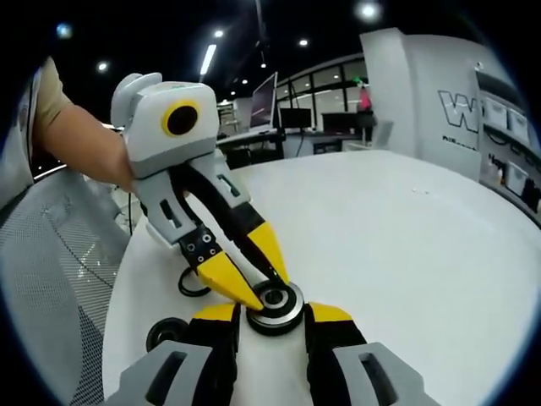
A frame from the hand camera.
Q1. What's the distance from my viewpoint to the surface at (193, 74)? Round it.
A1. 2.58 m

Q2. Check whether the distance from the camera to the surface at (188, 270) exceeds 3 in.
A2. yes

